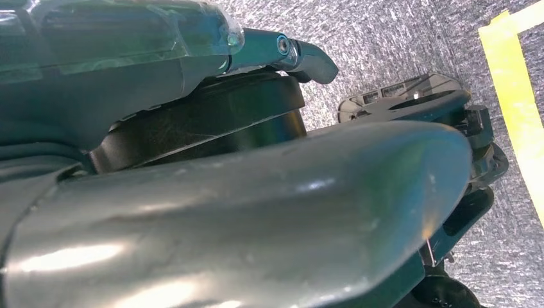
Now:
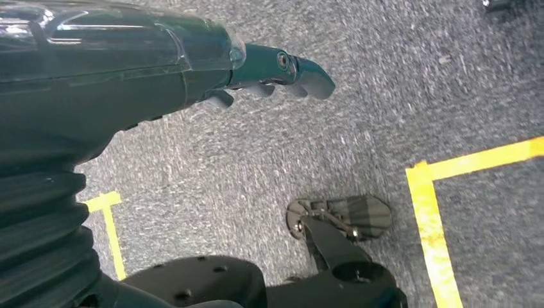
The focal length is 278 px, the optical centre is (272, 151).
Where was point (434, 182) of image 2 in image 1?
[520, 35]
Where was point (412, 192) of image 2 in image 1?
[488, 57]
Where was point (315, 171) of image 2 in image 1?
[365, 61]
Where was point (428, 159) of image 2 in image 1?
[510, 7]
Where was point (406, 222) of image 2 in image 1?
[481, 95]
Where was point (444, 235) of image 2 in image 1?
[535, 100]
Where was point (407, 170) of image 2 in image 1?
[481, 29]
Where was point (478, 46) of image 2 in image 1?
out of view
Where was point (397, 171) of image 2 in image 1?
[467, 35]
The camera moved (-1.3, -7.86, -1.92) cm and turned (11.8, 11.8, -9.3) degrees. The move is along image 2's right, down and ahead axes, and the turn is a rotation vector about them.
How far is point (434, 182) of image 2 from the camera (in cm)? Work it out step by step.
In image 1: (520, 35)
Lens distortion: small
Without the rotation = (520, 35) rotated by (-11.8, -11.8, 9.3) degrees = (432, 138)
Parallax in y = 138 - 182 = -44 px
Pixels from centre = 138 - 151 = -13 px
Depth = (focal length × move down - pixels from centre × move ahead) / parallax = (278 × (-7.86) - (-13) × (-1.92)) / (-44) = (-2185.08 - 24.96) / (-44) = -2210.04 / (-44) = 50.2 cm
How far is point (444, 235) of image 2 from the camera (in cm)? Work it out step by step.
In image 1: (535, 100)
Lens distortion: small
Without the rotation = (535, 100) rotated by (-11.8, -11.8, 9.3) degrees = (443, 193)
Parallax in y = 193 - 235 = -42 px
Pixels from centre = 193 - 151 = 42 px
Depth = (focal length × move down - pixels from centre × move ahead) / parallax = (278 × (-7.86) - 42 × (-1.92)) / (-42) = (-2185.08 - (-80.64)) / (-42) = -2104.44 / (-42) = 50.1 cm
